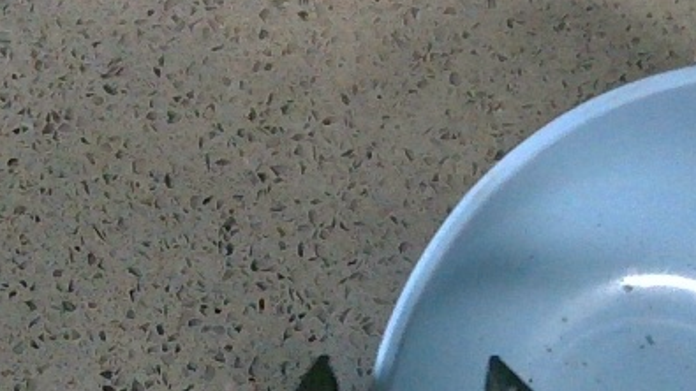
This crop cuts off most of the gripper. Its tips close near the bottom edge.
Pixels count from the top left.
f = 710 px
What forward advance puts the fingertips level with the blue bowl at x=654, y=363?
3.8 centimeters

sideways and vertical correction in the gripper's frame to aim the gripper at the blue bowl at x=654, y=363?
5.9 centimeters to the right / 3.0 centimeters down

